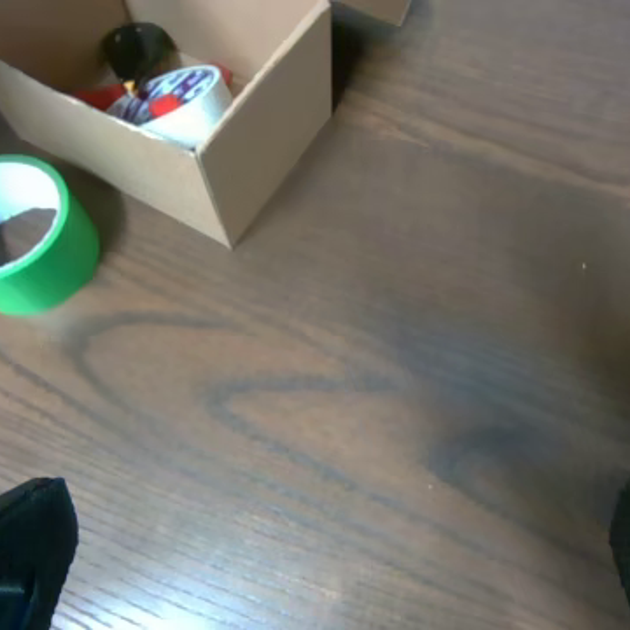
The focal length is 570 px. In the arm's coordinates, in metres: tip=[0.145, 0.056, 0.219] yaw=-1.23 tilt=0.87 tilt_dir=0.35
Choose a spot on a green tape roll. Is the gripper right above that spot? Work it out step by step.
Green tape roll: pixel (7, 184)
Spot straight below the gripper: (344, 560)
Error right in the picture ≈ -0.218 m
Error up in the picture ≈ 0.220 m
Picture right, in the arm's axes = (cos(yaw), sin(yaw)) = (cos(-1.23), sin(-1.23)) = (0.334, -0.942)
Picture up, in the arm's axes = (-sin(yaw), cos(yaw)) = (0.942, 0.334)
Move = error right × picture right + error up × picture up = -0.218 × (0.334, -0.942) + 0.220 × (0.942, 0.334) = (0.134, 0.279) m
New position = tip + move = (0.145, 0.056) + (0.134, 0.279) = (0.279, 0.335) m
Length of the move = √(0.134² + 0.279²) = 0.310 m
Lined up (within 0.02 m)? 0.310 ≥ 0.02, so no
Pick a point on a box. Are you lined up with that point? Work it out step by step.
Box: pixel (23, 41)
Spot straight below the gripper: (344, 560)
Error right in the picture ≈ -0.212 m
Error up in the picture ≈ 0.311 m
Picture right, in the arm's axes = (cos(yaw), sin(yaw)) = (cos(-1.23), sin(-1.23)) = (0.334, -0.942)
Picture up, in the arm's axes = (-sin(yaw), cos(yaw)) = (0.942, 0.334)
Move = error right × picture right + error up × picture up = -0.212 × (0.334, -0.942) + 0.311 × (0.942, 0.334) = (0.222, 0.304) m
New position = tip + move = (0.145, 0.056) + (0.222, 0.304) = (0.367, 0.360) m
Length of the move = √(0.222² + 0.304²) = 0.376 m
Lined up (within 0.02 m)? 0.376 ≥ 0.02, so no
